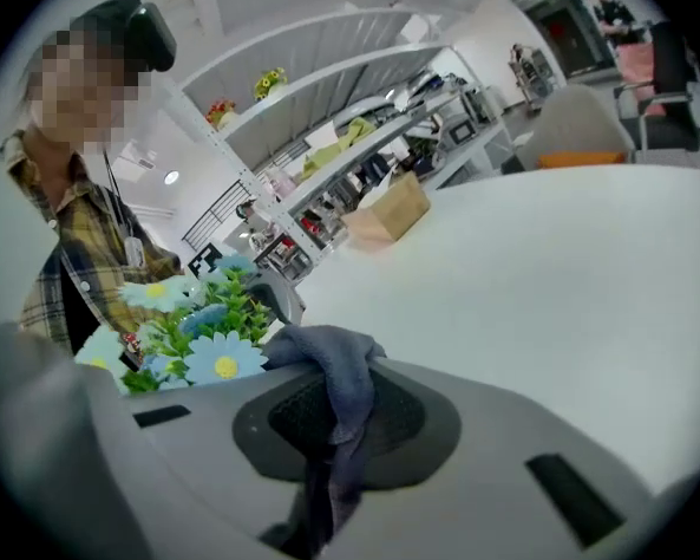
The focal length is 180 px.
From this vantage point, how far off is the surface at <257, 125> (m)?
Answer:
0.617 metres
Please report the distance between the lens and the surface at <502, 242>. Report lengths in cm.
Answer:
15.5 centimetres
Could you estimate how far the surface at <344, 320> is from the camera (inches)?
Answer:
10.3 inches
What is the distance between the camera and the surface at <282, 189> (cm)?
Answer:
68.1 centimetres
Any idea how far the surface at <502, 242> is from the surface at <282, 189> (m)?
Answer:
0.776 metres
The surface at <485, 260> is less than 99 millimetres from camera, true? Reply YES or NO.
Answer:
NO
